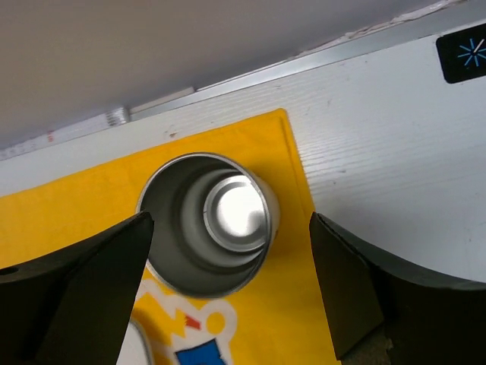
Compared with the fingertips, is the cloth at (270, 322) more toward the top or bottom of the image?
The cloth at (270, 322) is nearer the bottom of the image than the fingertips.
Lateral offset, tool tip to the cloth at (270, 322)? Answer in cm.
Best guess: 2.8 centimetres right.
